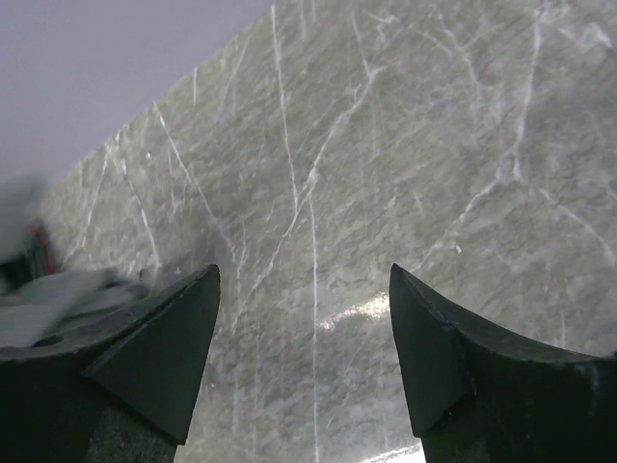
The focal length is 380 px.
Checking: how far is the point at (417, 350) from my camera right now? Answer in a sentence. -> The point at (417, 350) sits about 10.7cm away.
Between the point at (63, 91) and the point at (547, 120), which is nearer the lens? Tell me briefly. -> Looks like the point at (547, 120).
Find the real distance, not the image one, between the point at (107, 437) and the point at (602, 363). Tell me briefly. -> Straight line: 8.4cm.
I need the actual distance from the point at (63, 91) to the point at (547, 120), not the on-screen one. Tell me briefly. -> Straight line: 62.7cm.
